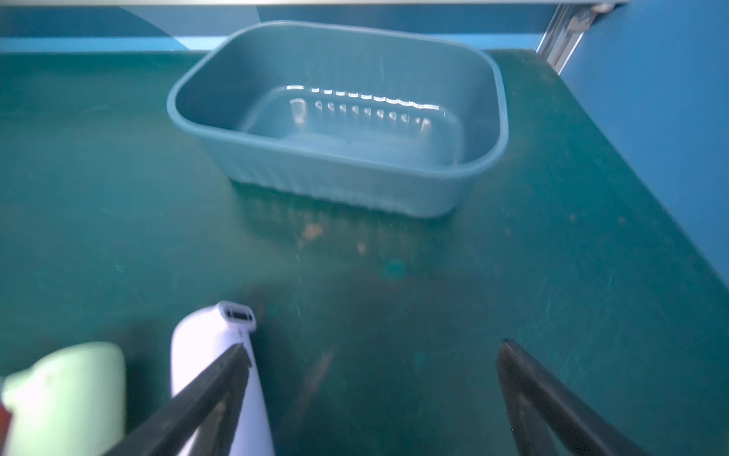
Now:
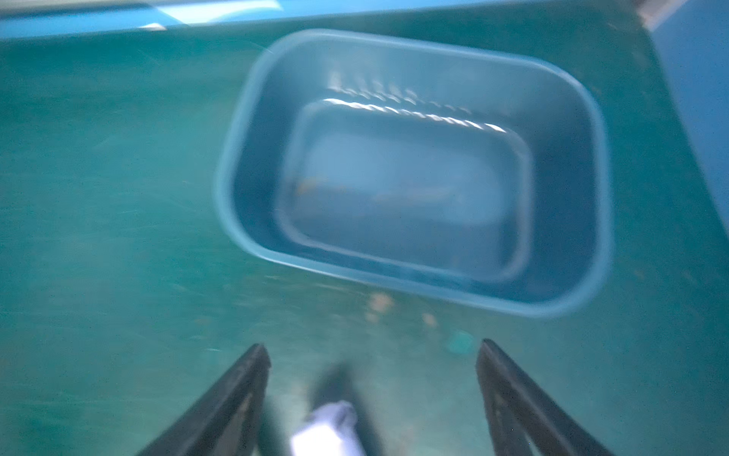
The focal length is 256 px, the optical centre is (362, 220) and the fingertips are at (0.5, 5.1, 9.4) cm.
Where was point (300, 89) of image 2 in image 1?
[264, 69]
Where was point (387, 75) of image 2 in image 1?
[337, 58]
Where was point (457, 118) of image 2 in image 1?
[399, 100]
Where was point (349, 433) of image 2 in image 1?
[240, 329]
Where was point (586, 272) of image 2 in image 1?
[491, 149]
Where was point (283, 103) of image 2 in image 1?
[248, 75]
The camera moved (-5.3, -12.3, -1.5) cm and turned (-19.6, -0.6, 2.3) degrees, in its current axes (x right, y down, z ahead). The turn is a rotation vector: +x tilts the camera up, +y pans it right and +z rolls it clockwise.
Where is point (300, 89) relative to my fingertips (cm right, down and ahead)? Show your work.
In image 1: (264, 69)
Lens distortion: small
Without the rotation = (264, 69) rotated by (19.6, 0.6, -2.3) degrees = (225, -79)
Parallax in y = -79 - 89 = -168 px
Pixels from centre = -79 - 220 = -299 px
Depth = (focal length × move down - pixels from centre × move ahead) / parallax = (256 × (-12.3) - (-299) × (-1.5)) / (-168) = (-3148.8 - 448.5) / (-168) = -3597.3 / (-168) = 21.4 cm
Right of the camera ≈ -5.2 cm
Down from the camera ≈ -10.3 cm
Offset = (right, down, depth) - fingertips = (-5.2, -10.3, 21.4) - (0.5, 5.1, 9.4) = (-5.7, -15.4, 12.0) cm
Is that point where the fingertips would close? no
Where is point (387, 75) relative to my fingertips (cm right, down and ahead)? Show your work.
In image 1: (337, 58)
Lens distortion: small
Without the rotation = (337, 58) rotated by (19.6, 0.6, -2.3) degrees = (320, -105)
Parallax in y = -105 - 75 = -180 px
Pixels from centre = -105 - 220 = -325 px
Depth = (focal length × move down - pixels from centre × move ahead) / parallax = (256 × (-12.3) - (-325) × (-1.5)) / (-180) = (-3148.8 - 487.5) / (-180) = -3636.3 / (-180) = 20.2 cm
Right of the camera ≈ 1.9 cm
Down from the camera ≈ -10.7 cm
Offset = (right, down, depth) - fingertips = (1.9, -10.7, 20.2) - (0.5, 5.1, 9.4) = (1.4, -15.8, 10.8) cm
Is that point where the fingertips would close? no
